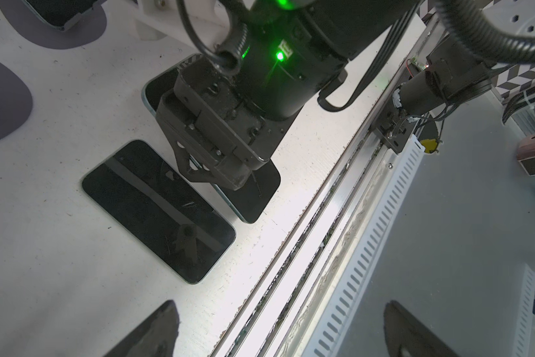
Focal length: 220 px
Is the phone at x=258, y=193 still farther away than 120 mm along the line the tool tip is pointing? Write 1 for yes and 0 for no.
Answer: 1
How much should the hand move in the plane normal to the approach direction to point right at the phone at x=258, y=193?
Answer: 0.018 m left, 0.045 m down.
